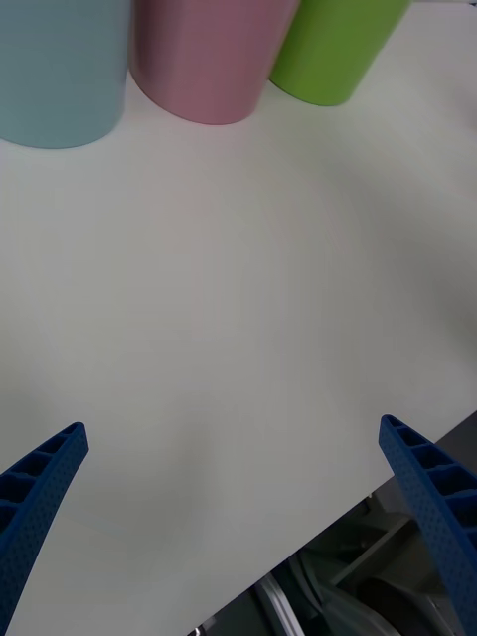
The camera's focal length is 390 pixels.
### Need depth of pixel <75, 213> from the camera.
333 mm

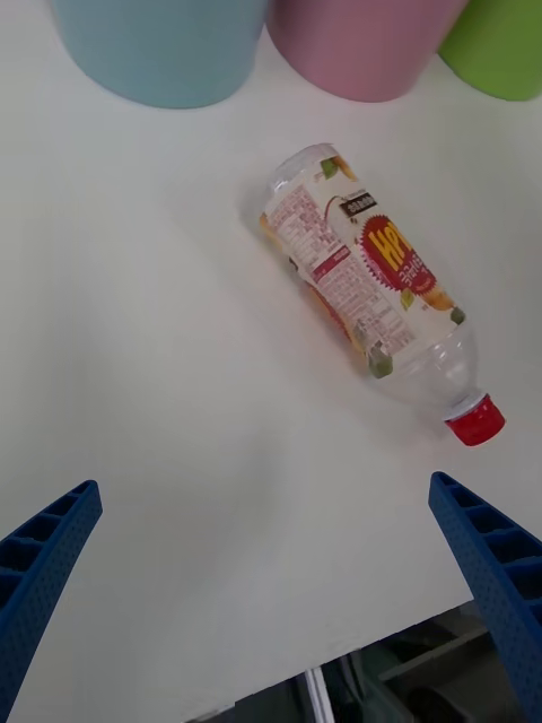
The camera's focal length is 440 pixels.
### Need depth of pixel <244, 411> from the camera.
281 mm

